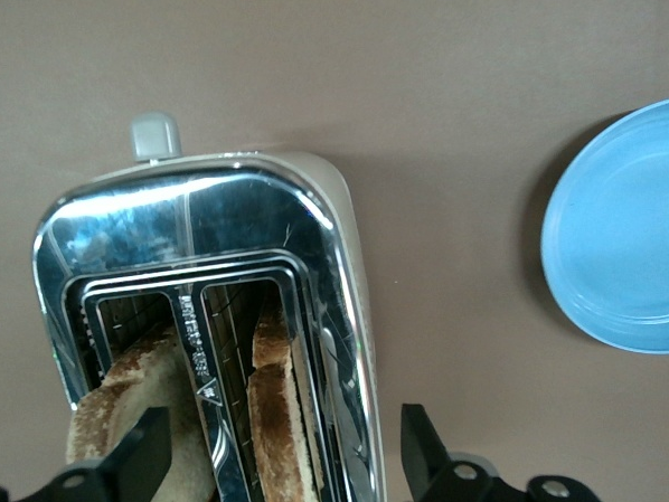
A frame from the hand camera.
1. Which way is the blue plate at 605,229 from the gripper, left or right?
right
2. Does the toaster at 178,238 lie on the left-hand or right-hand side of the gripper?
left
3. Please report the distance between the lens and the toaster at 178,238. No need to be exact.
about 0.19 meters
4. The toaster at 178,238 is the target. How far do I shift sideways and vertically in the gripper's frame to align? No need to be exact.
0.05 meters left, 0.07 meters up
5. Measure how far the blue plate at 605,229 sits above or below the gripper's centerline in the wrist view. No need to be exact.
0.07 meters up
